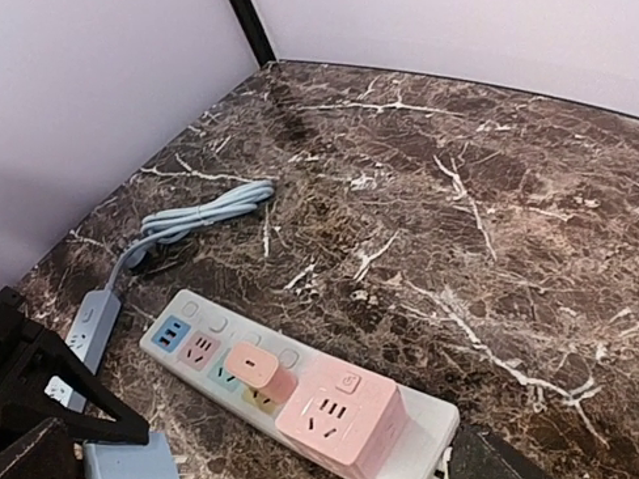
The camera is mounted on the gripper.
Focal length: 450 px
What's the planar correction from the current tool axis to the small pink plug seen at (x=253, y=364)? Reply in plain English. The sideways and vertical offset from the gripper's axis to the small pink plug seen at (x=253, y=364) is 0.3 inches to the left and 5.5 inches down.
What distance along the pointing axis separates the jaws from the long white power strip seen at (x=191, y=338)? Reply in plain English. Ignoring sideways offset, the long white power strip seen at (x=191, y=338) is ahead of the fingertips along the gripper's axis by 10.3 inches.
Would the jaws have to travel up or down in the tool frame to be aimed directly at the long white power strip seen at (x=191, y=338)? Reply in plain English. To aim directly at the long white power strip seen at (x=191, y=338), the end effector must shift, in its own frame, down.
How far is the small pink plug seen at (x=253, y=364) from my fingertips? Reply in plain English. The distance separating the small pink plug seen at (x=253, y=364) from the fingertips is 8.9 inches.
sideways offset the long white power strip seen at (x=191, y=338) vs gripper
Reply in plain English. Taken left-right from the claw, the long white power strip seen at (x=191, y=338) is located 2.7 inches to the left.
